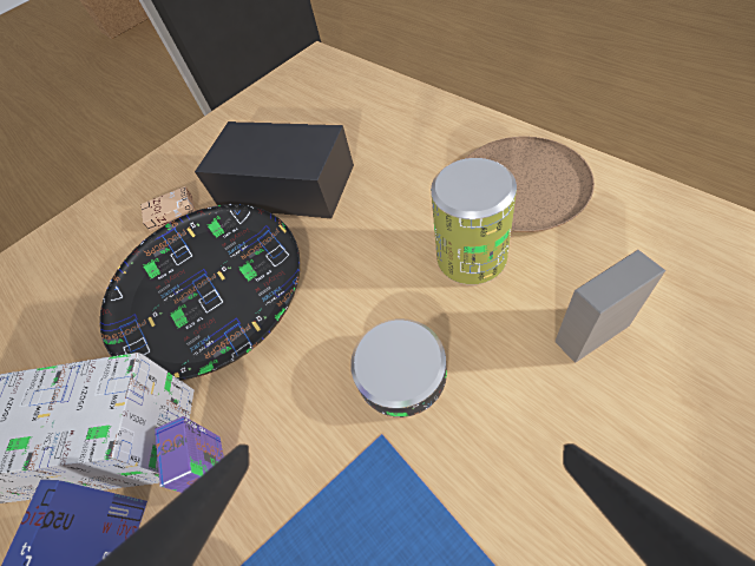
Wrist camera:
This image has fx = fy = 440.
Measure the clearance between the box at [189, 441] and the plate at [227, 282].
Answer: 58 mm
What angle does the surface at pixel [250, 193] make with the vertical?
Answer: 0°
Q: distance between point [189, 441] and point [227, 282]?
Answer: 204 mm
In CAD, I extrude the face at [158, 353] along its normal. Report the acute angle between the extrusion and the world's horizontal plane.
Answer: 89°
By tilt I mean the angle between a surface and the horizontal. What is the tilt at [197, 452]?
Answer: 90°
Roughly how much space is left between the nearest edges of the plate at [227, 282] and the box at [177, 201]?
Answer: 22 mm
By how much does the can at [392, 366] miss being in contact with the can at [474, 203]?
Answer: 70 mm
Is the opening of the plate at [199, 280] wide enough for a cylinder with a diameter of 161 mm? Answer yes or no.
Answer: Yes
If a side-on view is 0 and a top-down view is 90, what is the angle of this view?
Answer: 55°
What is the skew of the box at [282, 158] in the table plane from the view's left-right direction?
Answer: 15°
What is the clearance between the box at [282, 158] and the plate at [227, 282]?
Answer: 9 mm
